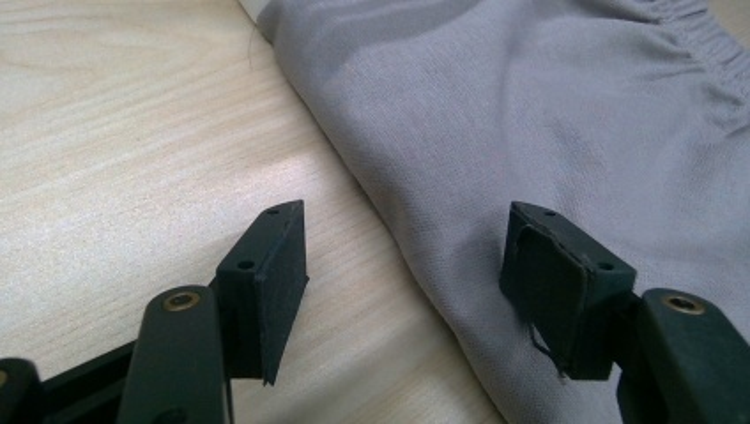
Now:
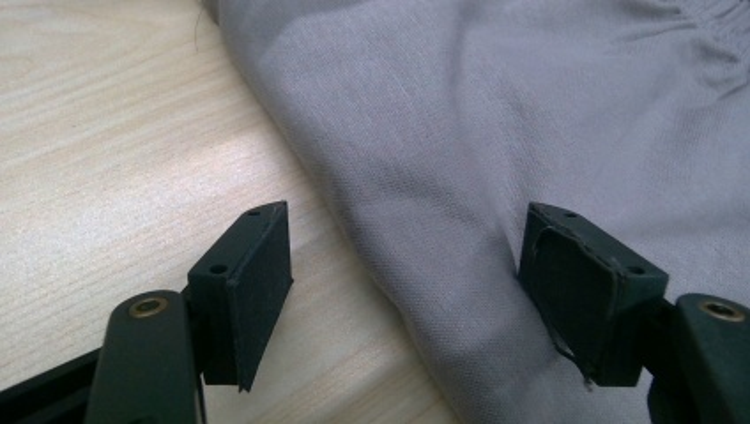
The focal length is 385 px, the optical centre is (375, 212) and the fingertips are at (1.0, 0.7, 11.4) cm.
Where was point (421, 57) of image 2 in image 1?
[478, 89]
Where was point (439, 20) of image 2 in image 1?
[492, 55]
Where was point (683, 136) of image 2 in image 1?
[698, 171]
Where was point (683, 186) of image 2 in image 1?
[701, 216]
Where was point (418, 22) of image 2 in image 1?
[473, 56]
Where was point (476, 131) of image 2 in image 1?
[526, 157]
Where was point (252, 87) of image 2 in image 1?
[310, 108]
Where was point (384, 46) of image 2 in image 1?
[442, 78]
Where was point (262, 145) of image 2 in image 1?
[319, 164]
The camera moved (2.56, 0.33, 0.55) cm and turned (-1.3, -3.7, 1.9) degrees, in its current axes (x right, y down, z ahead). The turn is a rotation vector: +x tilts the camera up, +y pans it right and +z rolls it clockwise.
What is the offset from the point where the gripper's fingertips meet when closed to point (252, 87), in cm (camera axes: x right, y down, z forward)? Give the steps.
Match in image 1: (310, 108)
Lens distortion: small
Corrected for the turn = (310, 108) rotated by (1.3, 3.7, -1.9) degrees = (331, 101)
Parallax in x = 331 − 252 = 79 px
Pixels from centre = 331 − 375 = -44 px
Depth = (focal length × move right − pixels from centre × move ahead) / parallax = (385 × 2.56 − (-44) × 0.55) / 79 = (985.6 − (-24.2)) / 79 = 1009.8 / 79 = 12.8 cm
Right of the camera = (x − centre x) × depth / focal length = (252 − 375) × 12.8 / 385 = -4.1 cm
Down from the camera = (y − centre y) × depth / focal length = (87 − 212) × 12.8 / 385 = -4.2 cm
From the fingertips = (right, down, depth) − fingertips = (-4.1, -4.2, 12.8) − (1.0, 0.7, 11.4) = (-5.1, -4.9, 1.4) cm
Between the fingers? no
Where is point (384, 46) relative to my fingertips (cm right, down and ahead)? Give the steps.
Match in image 1: (442, 78)
Lens distortion: small
Corrected for the turn = (442, 78) rotated by (1.3, 3.7, -1.9) degrees = (464, 64)
Parallax in x = 464 − 384 = 80 px
Pixels from centre = 464 − 375 = 89 px
Depth = (focal length × move right − pixels from centre × move ahead) / parallax = (385 × 2.56 − 89 × 0.55) / 80 = (985.6 − 48.95) / 80 = 936.65 / 80 = 11.7 cm
Right of the camera = (x − centre x) × depth / focal length = (384 − 375) × 11.7 / 385 = 0.3 cm
Down from the camera = (y − centre y) × depth / focal length = (46 − 212) × 11.7 / 385 = -5.0 cm
From the fingertips = (right, down, depth) − fingertips = (0.3, -5.0, 11.7) − (1.0, 0.7, 11.4) = (-0.7, -5.7, 0.3) cm
Between the fingers? no
